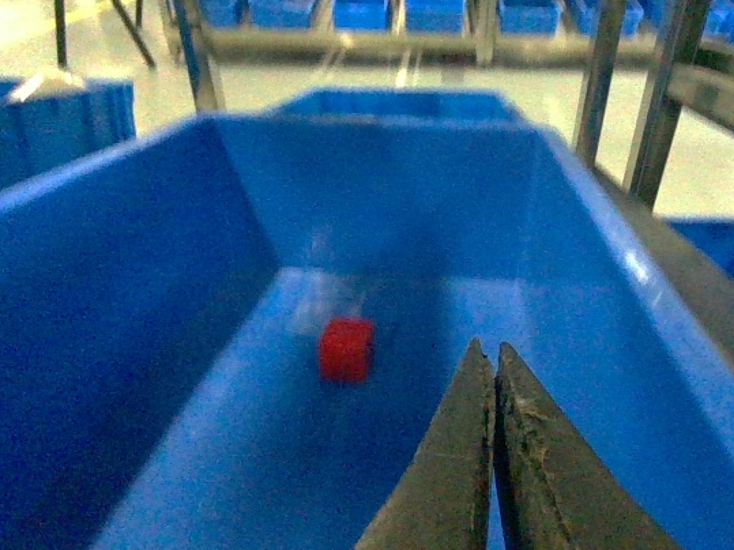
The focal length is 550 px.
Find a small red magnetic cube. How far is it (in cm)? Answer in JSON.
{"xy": [349, 338], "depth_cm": 42.7}
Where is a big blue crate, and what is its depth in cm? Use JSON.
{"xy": [170, 417], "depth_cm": 39.3}
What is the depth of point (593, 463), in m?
0.07
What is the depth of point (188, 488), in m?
0.34
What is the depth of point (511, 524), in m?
0.08
